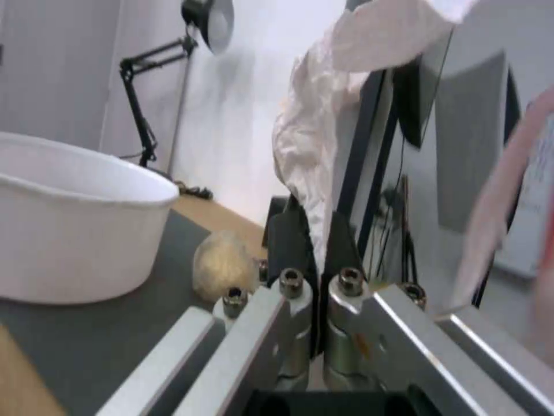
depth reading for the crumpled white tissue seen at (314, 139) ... 0.124 metres
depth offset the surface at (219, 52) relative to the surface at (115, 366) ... 0.550 metres
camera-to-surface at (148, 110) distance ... 1.043 metres
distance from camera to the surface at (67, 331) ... 0.255 metres
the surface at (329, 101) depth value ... 0.120 metres
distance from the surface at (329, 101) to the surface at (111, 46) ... 1.295 metres
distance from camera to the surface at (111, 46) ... 1.117 metres
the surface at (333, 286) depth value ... 0.098 metres
